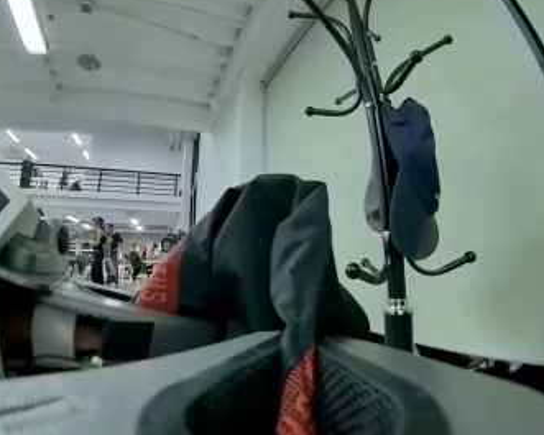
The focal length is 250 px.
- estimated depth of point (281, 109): 1.71m.
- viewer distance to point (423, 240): 0.35m.
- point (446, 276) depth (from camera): 0.62m.
